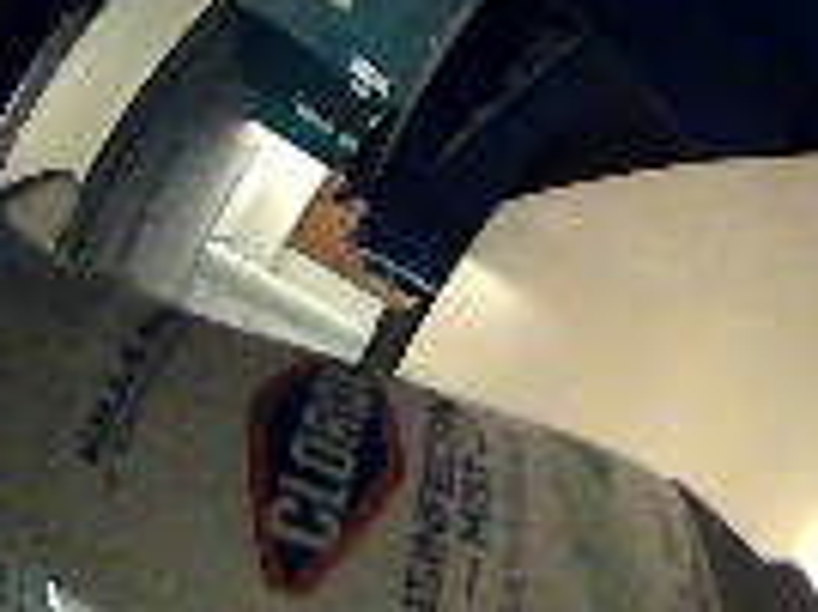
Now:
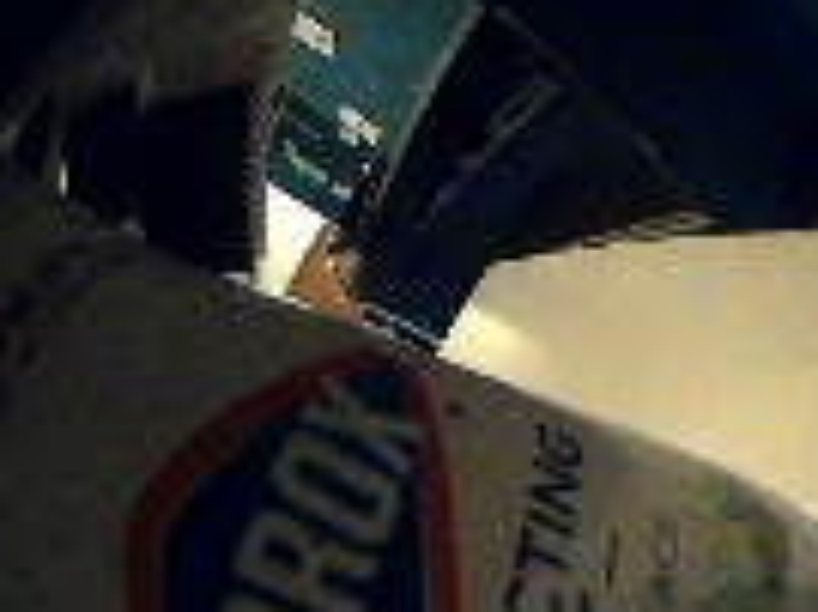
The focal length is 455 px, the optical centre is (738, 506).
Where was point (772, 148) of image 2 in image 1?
[778, 108]
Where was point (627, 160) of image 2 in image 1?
[634, 115]
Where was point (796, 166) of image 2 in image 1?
[801, 127]
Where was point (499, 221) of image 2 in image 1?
[504, 174]
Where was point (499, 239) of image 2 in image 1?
[502, 192]
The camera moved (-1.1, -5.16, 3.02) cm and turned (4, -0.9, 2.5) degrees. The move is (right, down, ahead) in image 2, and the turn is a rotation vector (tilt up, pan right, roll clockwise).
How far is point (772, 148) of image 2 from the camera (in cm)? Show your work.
Same point in image 1: (778, 108)
Lens distortion: too large to triangulate
Estimated depth ≈ 88.2 cm
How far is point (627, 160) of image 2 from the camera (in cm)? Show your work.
Same point in image 1: (634, 115)
Lens distortion: too large to triangulate
Estimated depth ≈ 120.3 cm
